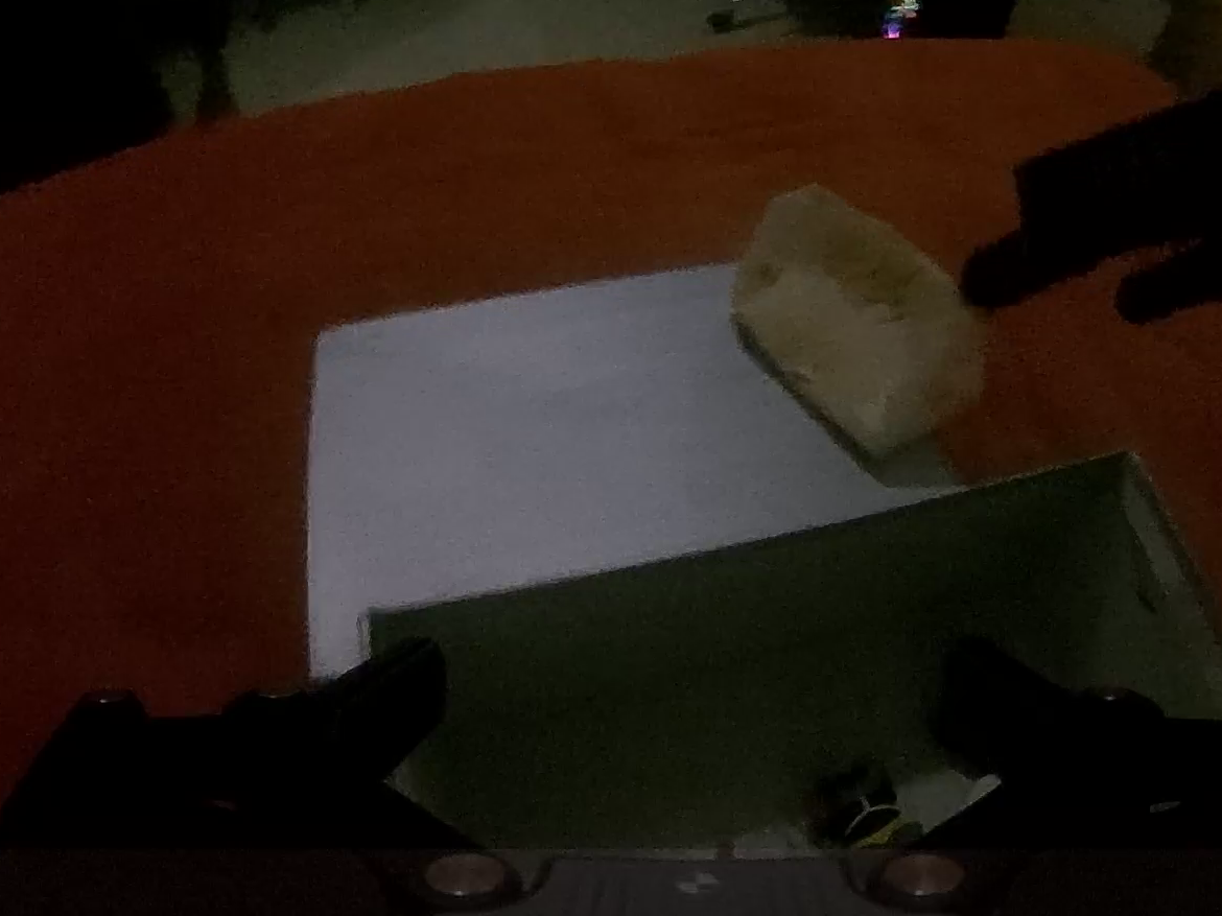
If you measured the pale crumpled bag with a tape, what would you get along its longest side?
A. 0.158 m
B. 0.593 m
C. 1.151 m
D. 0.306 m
A
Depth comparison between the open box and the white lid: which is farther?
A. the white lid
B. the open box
A
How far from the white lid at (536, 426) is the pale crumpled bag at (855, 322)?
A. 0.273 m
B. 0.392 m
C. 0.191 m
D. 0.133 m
C
